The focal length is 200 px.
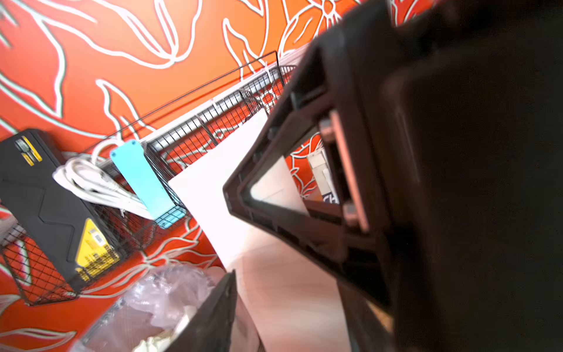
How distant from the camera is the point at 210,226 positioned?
106 mm

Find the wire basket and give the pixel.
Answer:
[189,137]

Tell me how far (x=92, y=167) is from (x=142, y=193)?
0.08 meters

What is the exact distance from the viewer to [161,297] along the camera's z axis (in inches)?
11.43

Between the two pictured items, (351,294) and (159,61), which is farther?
(159,61)

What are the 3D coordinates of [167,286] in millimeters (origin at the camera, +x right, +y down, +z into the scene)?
(-168, 155, 281)

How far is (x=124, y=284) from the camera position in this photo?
50.9 centimetres

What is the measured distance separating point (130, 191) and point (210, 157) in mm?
399

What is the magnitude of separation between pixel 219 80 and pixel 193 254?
1.491 feet

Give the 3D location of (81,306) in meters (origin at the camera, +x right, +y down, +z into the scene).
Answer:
(-0.493, 0.309, 0.477)

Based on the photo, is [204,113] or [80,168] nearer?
[80,168]

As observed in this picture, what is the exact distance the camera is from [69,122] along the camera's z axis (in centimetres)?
35.4

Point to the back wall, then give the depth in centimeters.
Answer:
(106,45), 34.4 centimeters

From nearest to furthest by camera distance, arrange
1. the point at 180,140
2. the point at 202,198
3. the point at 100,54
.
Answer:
the point at 202,198 < the point at 100,54 < the point at 180,140

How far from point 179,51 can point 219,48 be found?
80mm

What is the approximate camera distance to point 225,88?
0.46 metres

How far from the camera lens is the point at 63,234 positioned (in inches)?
12.47

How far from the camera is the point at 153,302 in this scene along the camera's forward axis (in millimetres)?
292

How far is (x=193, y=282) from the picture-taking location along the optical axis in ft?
0.90
